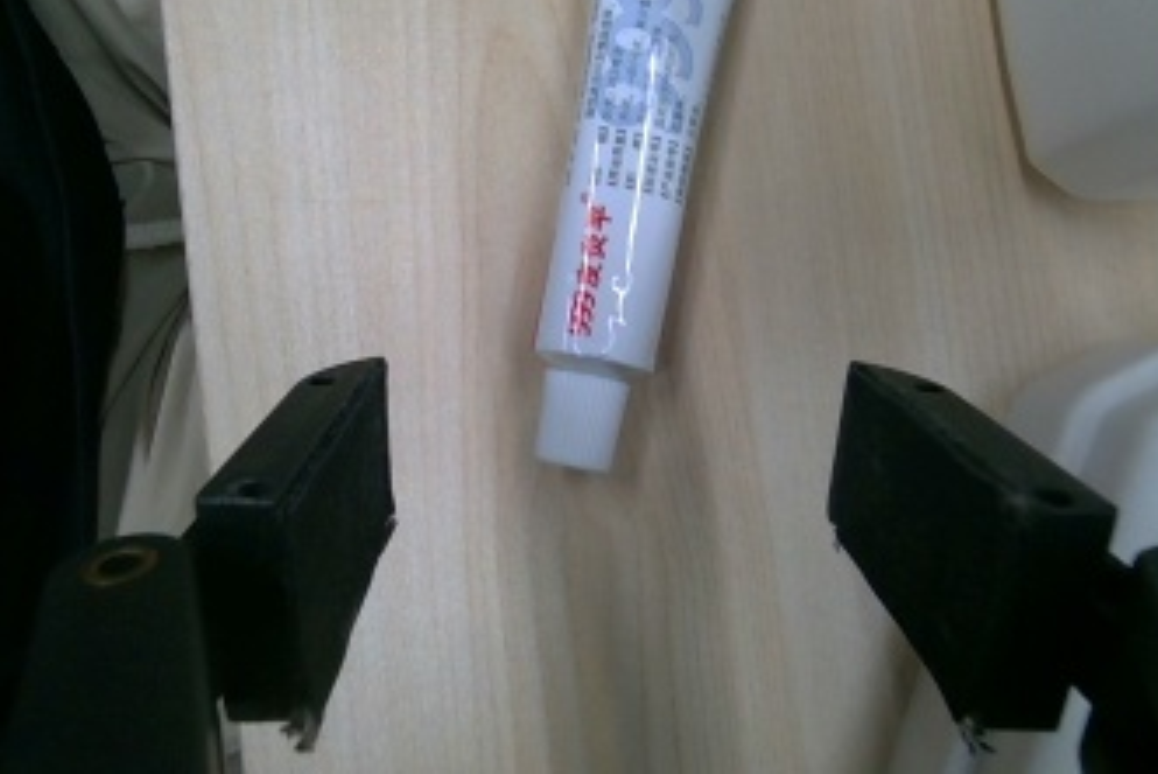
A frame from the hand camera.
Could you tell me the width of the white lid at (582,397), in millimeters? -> about 13 millimeters
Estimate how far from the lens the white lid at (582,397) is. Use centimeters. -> about 12.9 centimeters
